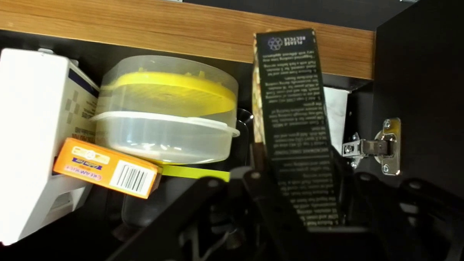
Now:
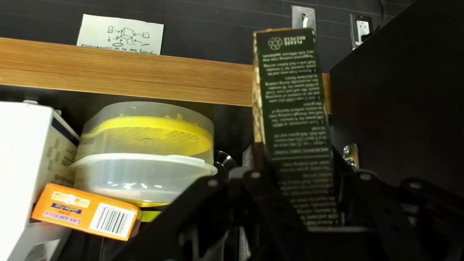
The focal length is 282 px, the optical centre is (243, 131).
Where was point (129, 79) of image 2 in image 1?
[148, 30]
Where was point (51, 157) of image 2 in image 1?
[70, 110]
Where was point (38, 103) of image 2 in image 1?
[53, 52]
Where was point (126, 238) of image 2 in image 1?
[145, 197]
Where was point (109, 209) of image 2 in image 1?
[129, 167]
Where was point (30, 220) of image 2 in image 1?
[53, 173]
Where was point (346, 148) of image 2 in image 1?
[386, 121]
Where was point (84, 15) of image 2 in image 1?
out of view
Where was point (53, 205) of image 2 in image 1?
[73, 159]
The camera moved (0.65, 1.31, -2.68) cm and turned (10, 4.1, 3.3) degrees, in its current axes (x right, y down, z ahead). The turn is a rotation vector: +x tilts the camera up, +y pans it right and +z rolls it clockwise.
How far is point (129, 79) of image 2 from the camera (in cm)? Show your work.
Same point in image 1: (148, 30)
Lens distortion: small
With the camera's turn undone = (148, 30) rotated by (-10, -4.1, -3.3) degrees = (125, 87)
Parallax in y = 87 - 79 = 8 px, too small to triangulate
Depth by eye ≈ 32.8 cm
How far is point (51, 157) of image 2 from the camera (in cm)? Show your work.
Same point in image 1: (70, 110)
Lens distortion: small
With the camera's turn undone = (70, 110) rotated by (-10, -4.1, -3.3) degrees = (40, 171)
Parallax in y = 171 - 157 = 14 px
Pixels from centre = 171 - 131 = 40 px
Depth = (focal length × move down - pixels from centre × move ahead) / parallax = (282 × 1.31 - 40 × (-2.68)) / 14 = (369.42 - (-107.2)) / 14 = 476.62 / 14 = 34.0 cm
